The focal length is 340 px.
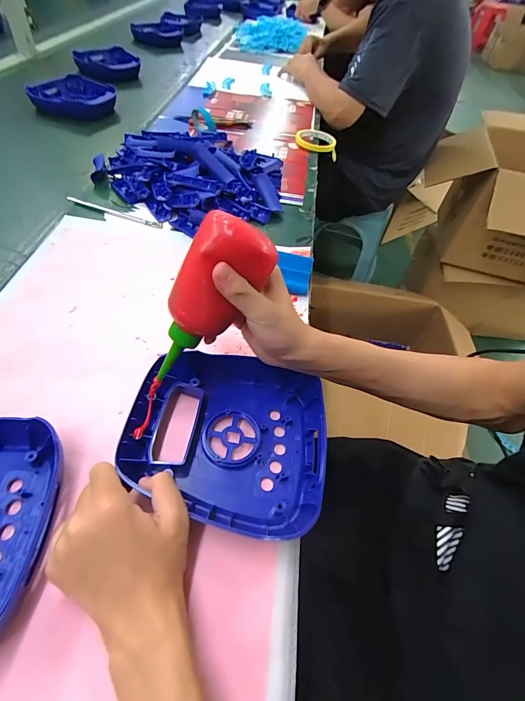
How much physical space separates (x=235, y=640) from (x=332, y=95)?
1101mm

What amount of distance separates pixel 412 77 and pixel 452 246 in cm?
53.1

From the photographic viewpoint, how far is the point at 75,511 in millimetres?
235

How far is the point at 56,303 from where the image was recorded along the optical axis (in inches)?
16.87

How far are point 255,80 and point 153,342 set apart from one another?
1.068 meters

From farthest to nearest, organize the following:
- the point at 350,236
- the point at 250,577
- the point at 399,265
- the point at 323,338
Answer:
1. the point at 399,265
2. the point at 350,236
3. the point at 323,338
4. the point at 250,577

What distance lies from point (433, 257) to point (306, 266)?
1076 millimetres

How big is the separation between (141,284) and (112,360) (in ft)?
0.418

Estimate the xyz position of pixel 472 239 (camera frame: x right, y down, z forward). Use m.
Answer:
(0.681, -0.363, 1.161)

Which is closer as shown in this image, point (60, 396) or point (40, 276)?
point (60, 396)

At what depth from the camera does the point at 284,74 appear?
41.89 inches

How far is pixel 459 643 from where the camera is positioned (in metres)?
0.322

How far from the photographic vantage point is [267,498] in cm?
31.1

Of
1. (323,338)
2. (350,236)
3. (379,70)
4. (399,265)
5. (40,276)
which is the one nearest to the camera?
(323,338)

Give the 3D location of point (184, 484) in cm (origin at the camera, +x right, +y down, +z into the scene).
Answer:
(-7.2, 12.1, 31.0)

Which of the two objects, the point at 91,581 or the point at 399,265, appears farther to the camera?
the point at 399,265

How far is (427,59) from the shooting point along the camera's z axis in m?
0.894

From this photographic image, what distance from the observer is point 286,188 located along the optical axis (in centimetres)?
67.4

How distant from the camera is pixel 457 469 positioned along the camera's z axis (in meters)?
0.455

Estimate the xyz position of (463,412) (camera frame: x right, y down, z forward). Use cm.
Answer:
(20.5, 6.3, 36.9)

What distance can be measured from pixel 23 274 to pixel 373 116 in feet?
3.070

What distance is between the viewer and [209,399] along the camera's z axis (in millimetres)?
362

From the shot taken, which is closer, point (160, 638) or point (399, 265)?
point (160, 638)
